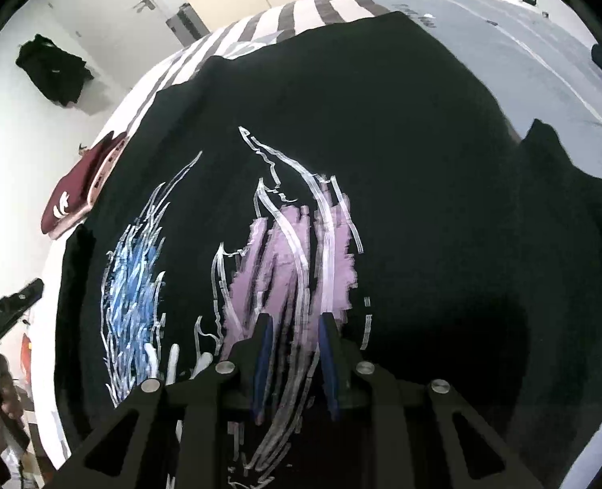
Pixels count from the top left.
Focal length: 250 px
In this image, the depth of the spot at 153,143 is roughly 29.3 cm.
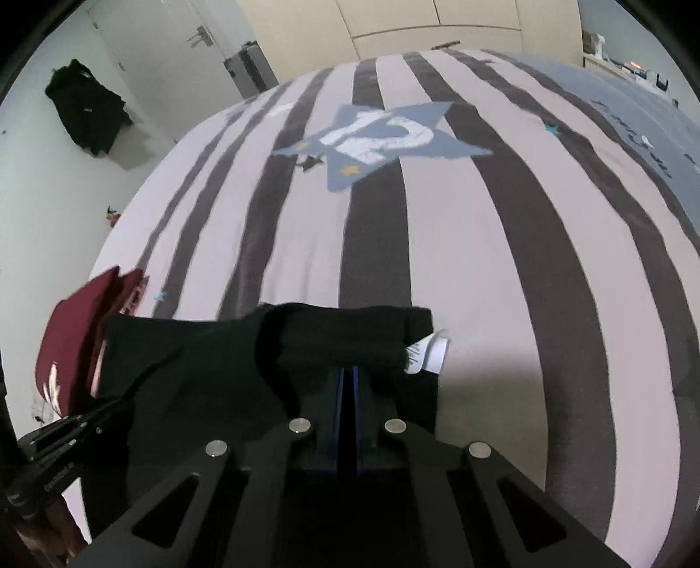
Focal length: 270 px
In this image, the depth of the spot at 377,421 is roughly 8.5 cm.
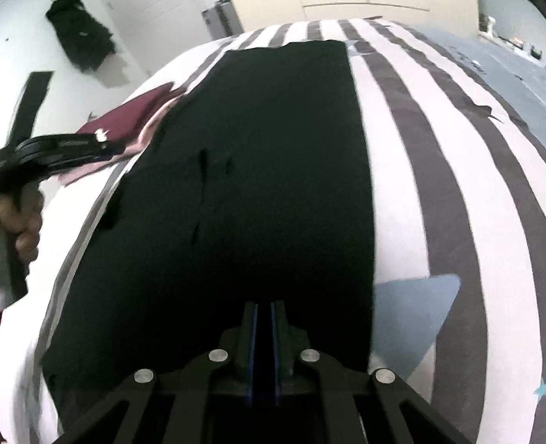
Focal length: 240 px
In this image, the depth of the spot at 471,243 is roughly 13.0 cm.
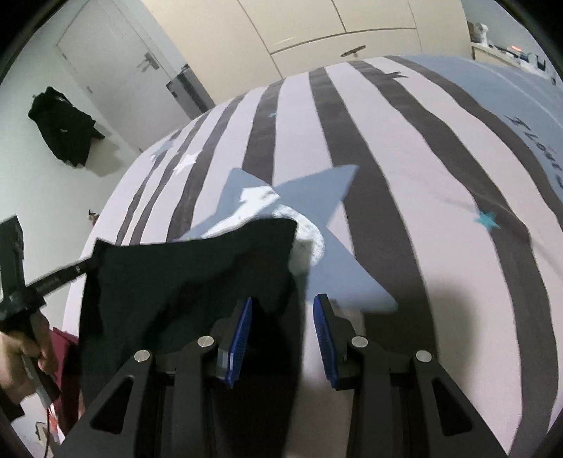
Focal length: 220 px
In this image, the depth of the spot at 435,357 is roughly 8.3 cm.
